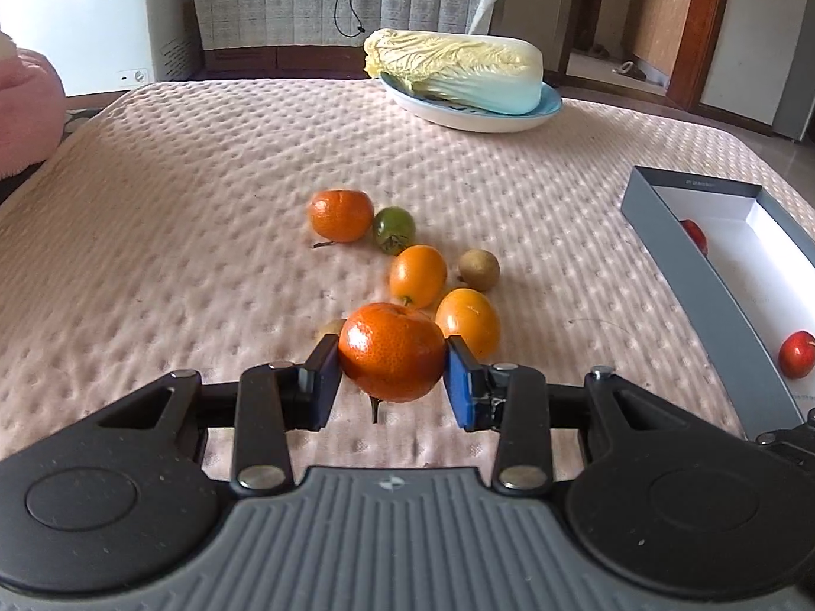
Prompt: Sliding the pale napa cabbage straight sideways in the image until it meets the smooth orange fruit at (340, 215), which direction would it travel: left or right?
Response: Left.

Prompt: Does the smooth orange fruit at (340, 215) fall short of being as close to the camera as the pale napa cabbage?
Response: No.

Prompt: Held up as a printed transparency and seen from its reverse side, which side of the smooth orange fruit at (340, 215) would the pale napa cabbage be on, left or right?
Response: Left.

